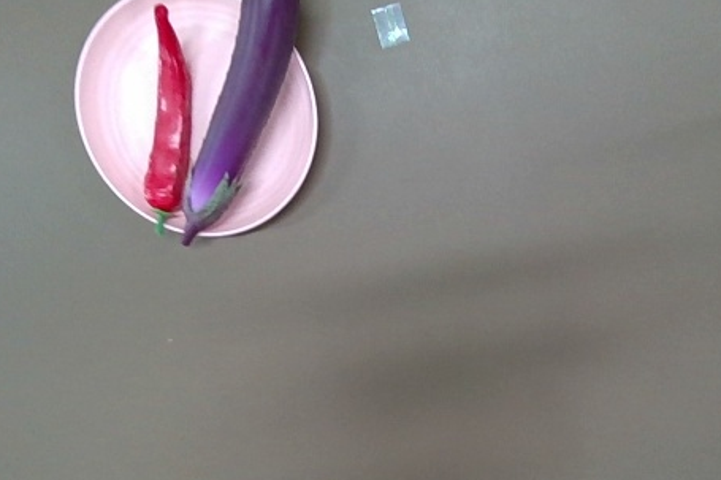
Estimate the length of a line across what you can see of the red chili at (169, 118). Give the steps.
True size ≈ 15.3 cm
Endpoints: (164, 222), (174, 33)
Apparent size = √((174 − 164)² + (222 − 33)²) = 189 px
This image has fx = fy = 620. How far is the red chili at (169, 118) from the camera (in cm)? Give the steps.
Depth = focal length × true size / apparent size = 620 × 15.3 / 189 = 50.2 cm
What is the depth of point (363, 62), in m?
0.51
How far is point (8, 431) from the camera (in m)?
0.61
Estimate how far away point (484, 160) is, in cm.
53.1
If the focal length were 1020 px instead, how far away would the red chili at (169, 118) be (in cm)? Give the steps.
Depth = focal length × true size / apparent size = 1020 × 15.3 / 189 = 82.6 cm
